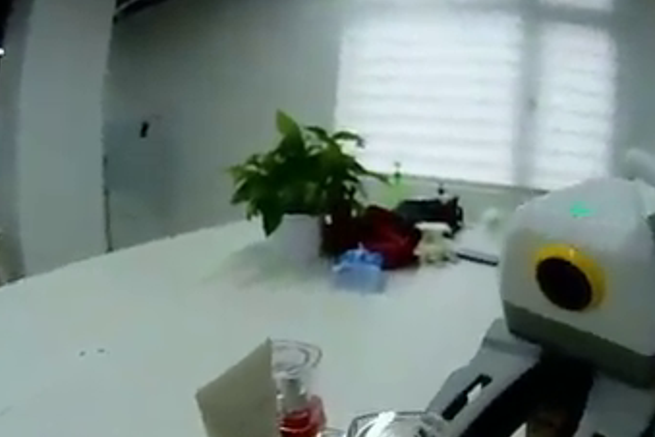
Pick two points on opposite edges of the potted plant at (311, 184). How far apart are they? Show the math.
True span ≈ 27.2 cm
Endpoints: (270, 150), (351, 217)
Apparent span = √((351 − 270)² + (217 − 150)²) = 105 px
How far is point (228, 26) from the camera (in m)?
2.38
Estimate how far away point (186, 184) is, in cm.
272.9
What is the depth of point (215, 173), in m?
2.65
